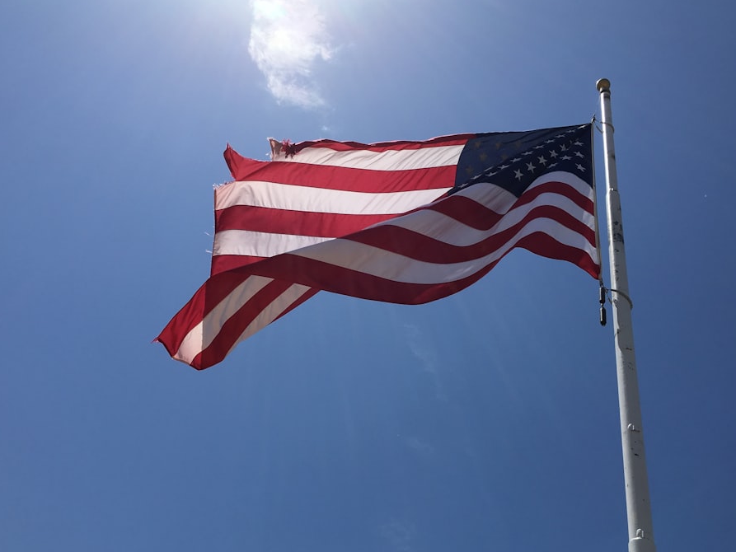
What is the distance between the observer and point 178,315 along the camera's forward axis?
34.9 ft

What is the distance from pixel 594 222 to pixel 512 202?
1.33 m

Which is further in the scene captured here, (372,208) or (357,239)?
(372,208)

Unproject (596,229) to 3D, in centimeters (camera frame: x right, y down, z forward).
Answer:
(311, -64, 1072)

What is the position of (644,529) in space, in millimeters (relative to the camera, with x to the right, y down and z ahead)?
(2719, 2496, 7692)

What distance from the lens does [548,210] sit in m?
11.3

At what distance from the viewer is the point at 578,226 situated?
1111 centimetres

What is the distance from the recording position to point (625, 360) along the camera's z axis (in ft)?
28.9

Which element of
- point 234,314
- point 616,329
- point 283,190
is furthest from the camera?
point 283,190

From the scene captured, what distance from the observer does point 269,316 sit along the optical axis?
11.2m

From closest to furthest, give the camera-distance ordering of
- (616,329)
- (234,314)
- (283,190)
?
(616,329) → (234,314) → (283,190)

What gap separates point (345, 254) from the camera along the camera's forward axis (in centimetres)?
1052

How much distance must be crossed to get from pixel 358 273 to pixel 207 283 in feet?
6.65

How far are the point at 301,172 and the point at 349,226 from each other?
4.55 feet

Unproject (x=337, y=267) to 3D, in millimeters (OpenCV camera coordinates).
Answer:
(-406, -115, 10448)

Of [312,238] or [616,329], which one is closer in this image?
[616,329]

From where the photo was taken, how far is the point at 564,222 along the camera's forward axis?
11202 millimetres

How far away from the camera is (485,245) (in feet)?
36.3

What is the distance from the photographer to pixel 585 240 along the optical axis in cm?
1090

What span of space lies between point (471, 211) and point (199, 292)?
404 cm

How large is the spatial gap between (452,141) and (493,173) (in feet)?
5.03

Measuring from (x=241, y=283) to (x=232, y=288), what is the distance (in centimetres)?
30

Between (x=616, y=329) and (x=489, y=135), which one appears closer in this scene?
(x=616, y=329)
